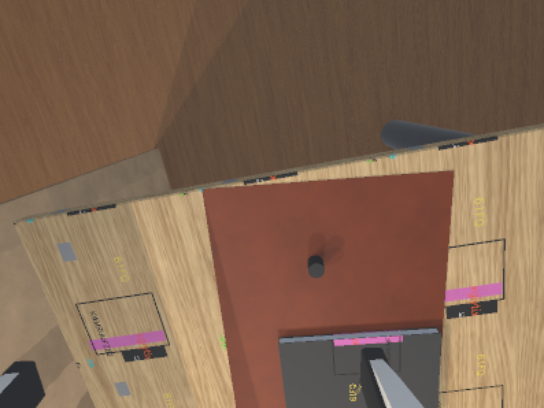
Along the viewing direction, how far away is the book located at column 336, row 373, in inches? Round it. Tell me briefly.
19 inches from the camera.
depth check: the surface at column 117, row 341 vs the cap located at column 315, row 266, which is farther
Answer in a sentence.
I think the surface at column 117, row 341.
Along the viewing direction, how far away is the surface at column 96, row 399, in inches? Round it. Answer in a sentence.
The surface at column 96, row 399 sits about 21 inches away.
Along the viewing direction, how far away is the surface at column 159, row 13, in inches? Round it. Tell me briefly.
Depth: 43 inches.
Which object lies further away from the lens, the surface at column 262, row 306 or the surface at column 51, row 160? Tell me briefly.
Farther: the surface at column 51, row 160
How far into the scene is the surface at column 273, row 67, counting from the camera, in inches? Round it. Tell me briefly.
Close to 44 inches.
